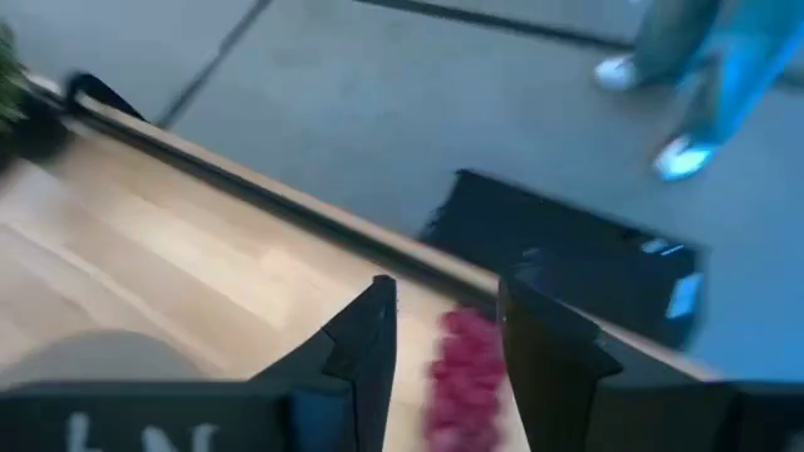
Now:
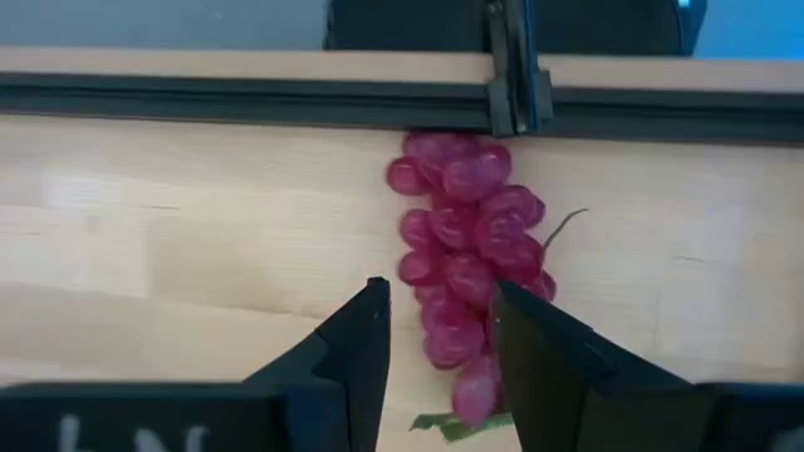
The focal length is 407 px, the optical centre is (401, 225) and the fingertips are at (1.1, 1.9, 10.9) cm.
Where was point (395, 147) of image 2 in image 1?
[449, 307]
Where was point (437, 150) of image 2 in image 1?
[469, 315]
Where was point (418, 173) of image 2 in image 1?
[456, 323]
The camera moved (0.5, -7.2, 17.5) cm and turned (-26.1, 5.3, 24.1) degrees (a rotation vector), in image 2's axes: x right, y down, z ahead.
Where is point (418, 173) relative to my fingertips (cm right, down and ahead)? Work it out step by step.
Same point in image 1: (456, 323)
Lens distortion: small
Corrected for the turn = (456, 323) rotated by (26.1, -5.3, -24.1) degrees = (415, 116)
Shift in y = 116 - 173 = -57 px
Pixels from centre = 116 - 225 = -109 px
Depth = (focal length * move down - pixels from centre * move ahead) / shift = (407 * (-7.2) - (-109) * 17.5) / (-57) = (-2930.4 - (-1907.5)) / (-57) = -1022.9 / (-57) = 17.9 cm
Right of the camera = (x - centre x) * depth / focal length = (418 - 401) * 17.9 / 407 = 0.7 cm
Down from the camera = (y - centre y) * depth / focal length = (173 - 225) * 17.9 / 407 = -2.3 cm
Offset = (right, down, depth) - fingertips = (0.7, -2.3, 17.9) - (1.1, 1.9, 10.9) = (-0.4, -4.2, 7.0) cm
Is that point where the fingertips would close? no
